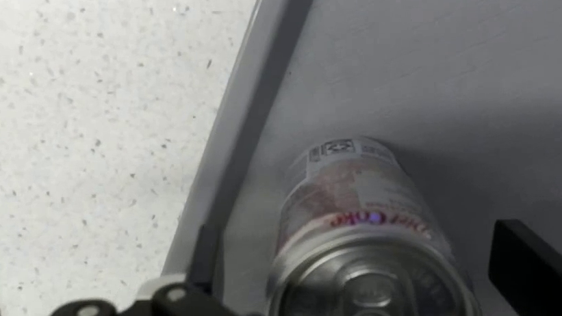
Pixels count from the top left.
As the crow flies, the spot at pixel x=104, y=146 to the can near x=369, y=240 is 15.1 cm.
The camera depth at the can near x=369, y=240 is 12.5 cm.
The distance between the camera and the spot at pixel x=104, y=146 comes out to 23.1 cm.
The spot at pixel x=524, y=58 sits 21.1 cm from the camera.
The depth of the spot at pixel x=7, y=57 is 22.2 cm.
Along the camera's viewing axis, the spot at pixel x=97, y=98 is 22.5 cm out.
